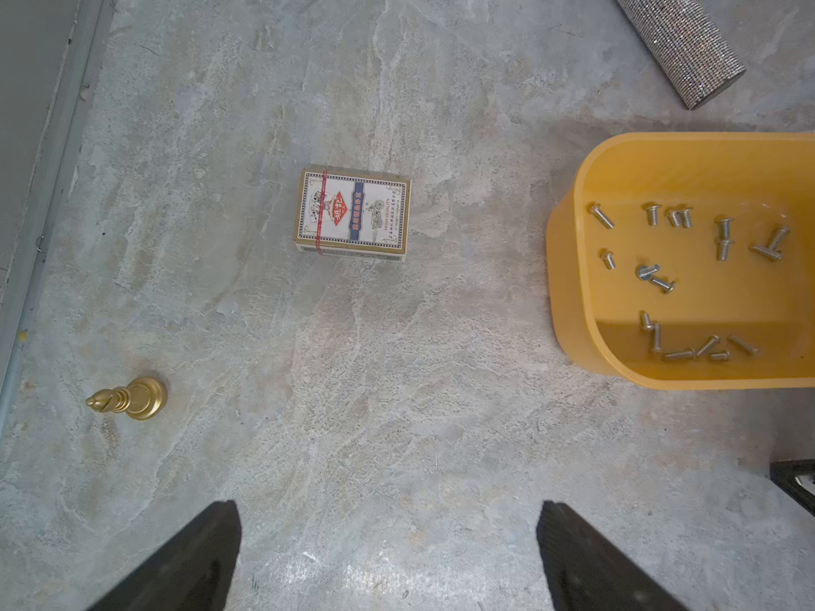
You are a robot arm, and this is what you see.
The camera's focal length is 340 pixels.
The lateral correction needed for the screws seen at (644, 272) is to the right.
Measured sideways from the fingers, the position of the printed card box seen at (352, 214) is 3.0 cm to the left.
The distance from the fingertips to the glittery tube seen at (681, 48) is 40.7 cm.
Projected onto the approach axis, the distance from the fingertips to the screws seen at (644, 272) comes to 20.4 cm.
Per the wrist feed, pointing the jaws at the printed card box seen at (352, 214) needs a move up.
Along where the gripper points, the separation between its tips and the printed card box seen at (352, 214) is 20.8 cm.
